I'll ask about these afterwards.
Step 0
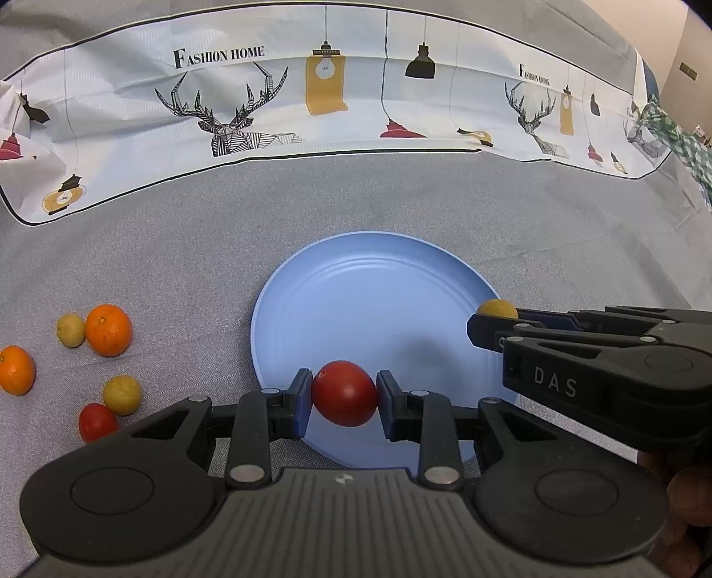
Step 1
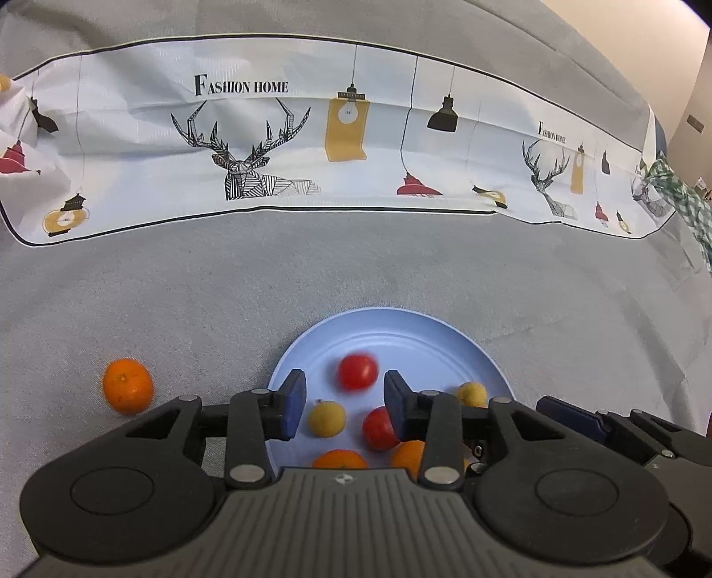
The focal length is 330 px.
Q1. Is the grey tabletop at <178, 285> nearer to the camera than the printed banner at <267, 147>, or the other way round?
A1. the grey tabletop

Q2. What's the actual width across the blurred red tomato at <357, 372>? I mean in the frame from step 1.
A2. 31 mm

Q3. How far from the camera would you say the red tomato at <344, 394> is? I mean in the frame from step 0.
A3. 133 mm

